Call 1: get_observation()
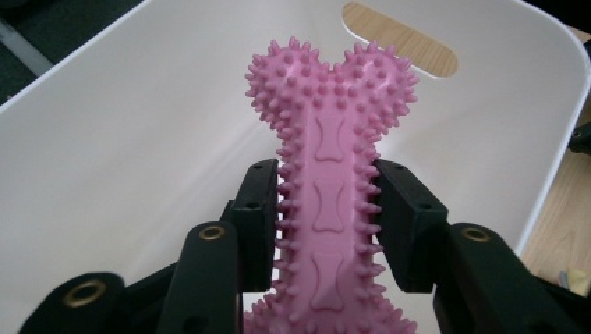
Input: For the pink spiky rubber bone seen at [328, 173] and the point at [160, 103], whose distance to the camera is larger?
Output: The point at [160, 103]
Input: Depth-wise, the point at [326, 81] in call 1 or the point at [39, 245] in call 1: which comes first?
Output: The point at [326, 81] in call 1
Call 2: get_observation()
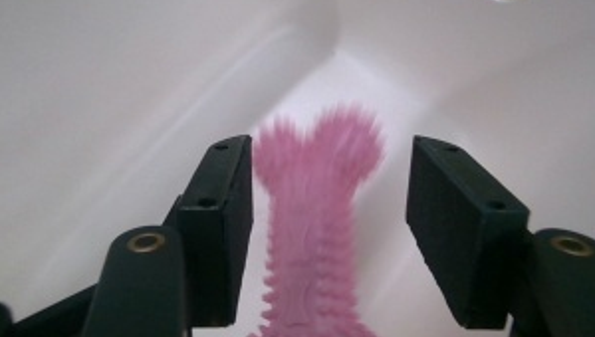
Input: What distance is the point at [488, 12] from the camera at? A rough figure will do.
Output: About 189 millimeters
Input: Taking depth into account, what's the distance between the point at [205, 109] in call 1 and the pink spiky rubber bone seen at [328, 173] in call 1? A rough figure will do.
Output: About 155 millimeters
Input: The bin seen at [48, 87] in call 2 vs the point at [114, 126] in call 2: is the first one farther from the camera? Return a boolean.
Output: False
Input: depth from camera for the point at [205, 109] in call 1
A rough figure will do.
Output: About 217 millimeters
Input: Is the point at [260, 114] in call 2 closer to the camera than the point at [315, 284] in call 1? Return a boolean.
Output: False
